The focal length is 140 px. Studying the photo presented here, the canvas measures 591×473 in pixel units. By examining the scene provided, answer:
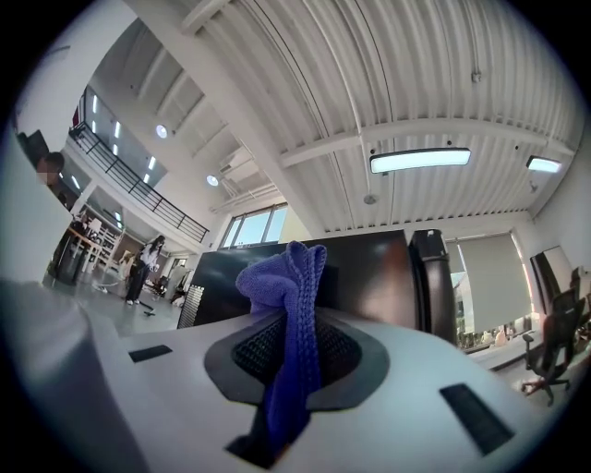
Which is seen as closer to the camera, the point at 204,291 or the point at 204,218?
the point at 204,291

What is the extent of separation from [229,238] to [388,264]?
665.0 centimetres

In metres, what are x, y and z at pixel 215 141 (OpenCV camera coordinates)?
(-3.338, -3.828, 4.363)

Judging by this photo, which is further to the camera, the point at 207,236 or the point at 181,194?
the point at 207,236

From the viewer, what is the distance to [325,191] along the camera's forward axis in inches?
85.97

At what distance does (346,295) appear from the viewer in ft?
0.349

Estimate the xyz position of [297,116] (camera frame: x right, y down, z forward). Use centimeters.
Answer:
(-2.8, -136.9, 127.5)

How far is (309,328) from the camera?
0.265 ft

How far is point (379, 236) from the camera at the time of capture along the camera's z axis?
0.388 feet

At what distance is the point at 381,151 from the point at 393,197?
874 mm

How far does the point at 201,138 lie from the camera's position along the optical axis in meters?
4.303

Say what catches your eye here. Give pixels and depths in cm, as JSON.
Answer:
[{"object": "cloth", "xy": [288, 278], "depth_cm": 10.2}, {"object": "fridge", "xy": [379, 268], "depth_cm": 10.5}]

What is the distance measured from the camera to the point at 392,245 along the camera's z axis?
0.354 feet

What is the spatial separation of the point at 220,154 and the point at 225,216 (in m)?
2.902

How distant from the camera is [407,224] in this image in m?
2.455

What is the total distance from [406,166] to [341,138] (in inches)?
30.82

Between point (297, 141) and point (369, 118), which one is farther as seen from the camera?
point (297, 141)

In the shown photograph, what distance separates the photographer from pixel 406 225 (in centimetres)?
245.0
